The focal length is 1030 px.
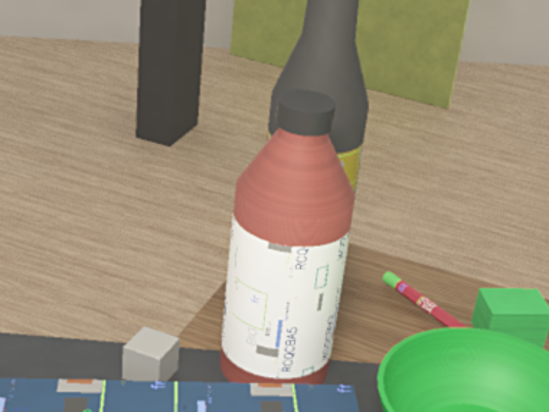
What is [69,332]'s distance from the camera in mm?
2062

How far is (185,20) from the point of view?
2703 mm

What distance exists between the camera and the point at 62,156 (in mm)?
2721

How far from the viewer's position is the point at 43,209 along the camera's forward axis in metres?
2.47
